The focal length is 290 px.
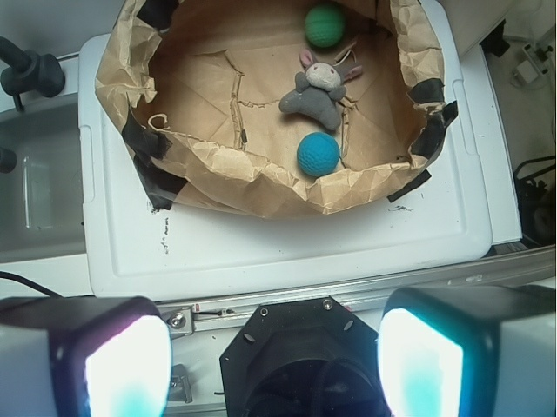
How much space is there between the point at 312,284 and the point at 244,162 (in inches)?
6.11

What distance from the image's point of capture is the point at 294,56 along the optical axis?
11.94 inches

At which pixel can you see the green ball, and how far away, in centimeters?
(325, 26), 28.3 centimeters

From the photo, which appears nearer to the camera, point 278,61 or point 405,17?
point 405,17

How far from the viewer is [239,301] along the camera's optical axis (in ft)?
0.927

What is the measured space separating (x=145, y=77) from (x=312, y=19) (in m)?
0.185

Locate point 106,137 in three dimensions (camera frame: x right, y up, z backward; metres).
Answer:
(-0.171, 0.081, -0.304)

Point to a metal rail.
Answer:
[348,294]

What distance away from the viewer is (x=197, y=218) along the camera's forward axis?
29.3 cm

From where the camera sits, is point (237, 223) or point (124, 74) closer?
point (124, 74)

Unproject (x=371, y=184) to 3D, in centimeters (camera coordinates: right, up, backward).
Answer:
(7.2, 1.9, -19.2)

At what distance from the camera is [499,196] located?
284mm

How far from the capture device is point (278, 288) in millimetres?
285

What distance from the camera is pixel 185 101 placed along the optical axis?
30.1cm

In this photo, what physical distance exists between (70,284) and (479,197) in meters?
0.441

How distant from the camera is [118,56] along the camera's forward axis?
201mm

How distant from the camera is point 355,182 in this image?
0.619ft

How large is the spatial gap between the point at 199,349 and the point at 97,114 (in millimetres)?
275
